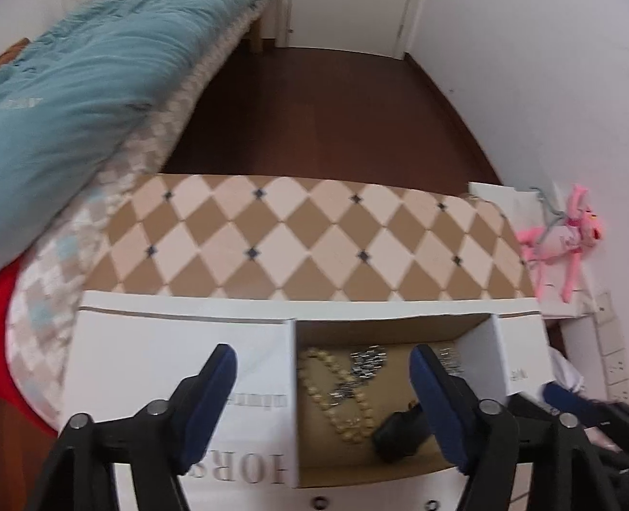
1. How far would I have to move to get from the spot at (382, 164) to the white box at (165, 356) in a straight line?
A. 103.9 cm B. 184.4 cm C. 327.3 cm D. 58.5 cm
A. 103.9 cm
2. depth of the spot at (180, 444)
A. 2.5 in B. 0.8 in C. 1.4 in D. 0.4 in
A. 2.5 in
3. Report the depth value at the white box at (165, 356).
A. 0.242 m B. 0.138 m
A. 0.242 m
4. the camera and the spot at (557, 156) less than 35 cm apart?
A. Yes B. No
B. No
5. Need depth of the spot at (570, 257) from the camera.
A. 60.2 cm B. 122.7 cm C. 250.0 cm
A. 60.2 cm
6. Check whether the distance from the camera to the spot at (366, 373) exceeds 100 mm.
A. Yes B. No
A. Yes
